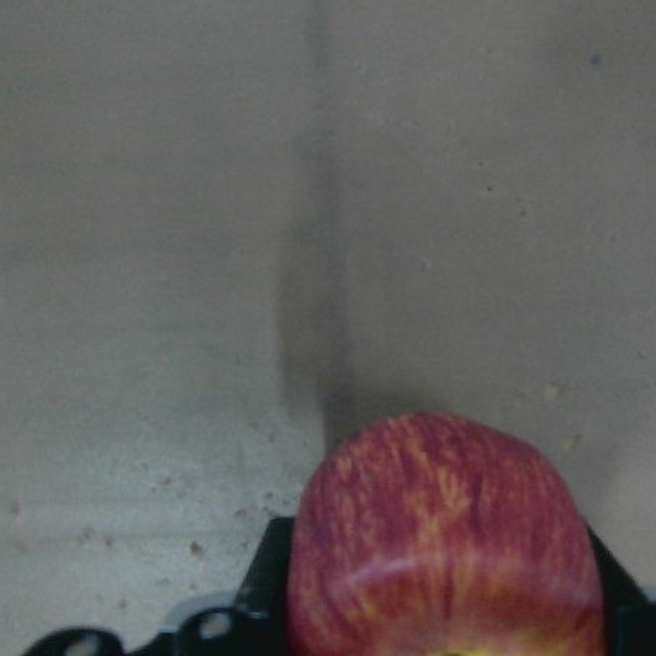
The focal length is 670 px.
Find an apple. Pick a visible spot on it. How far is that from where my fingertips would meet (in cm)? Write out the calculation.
Where the fingertips would meet: pixel (426, 554), depth ≈ 16.0 cm
Apple: pixel (440, 540), depth ≈ 10.4 cm
Ahead = object depth − fingertip depth = 10.4 − 16.0 = -5.6 cm
Right of the fingertips ≈ -0.1 cm
Down from the fingertips ≈ -2.3 cm
Straight-line distance = √(ahead² + right² + down²) = √((-5.6)² + (-0.1)² + (-2.3)²) = 6.1 cm
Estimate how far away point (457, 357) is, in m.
0.155
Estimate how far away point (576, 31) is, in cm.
14.3
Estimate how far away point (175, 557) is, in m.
0.164
